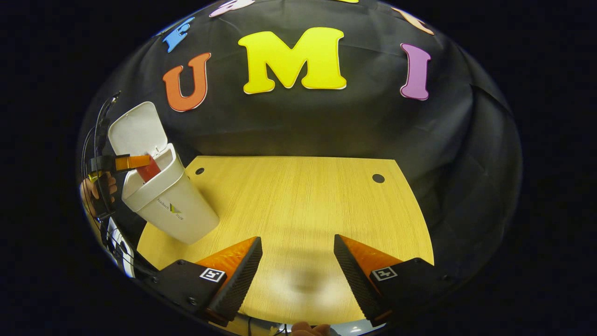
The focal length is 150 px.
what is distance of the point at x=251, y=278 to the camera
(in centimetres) 9.2cm
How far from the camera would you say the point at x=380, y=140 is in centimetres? 57.6cm
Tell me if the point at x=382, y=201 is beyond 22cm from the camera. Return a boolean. true
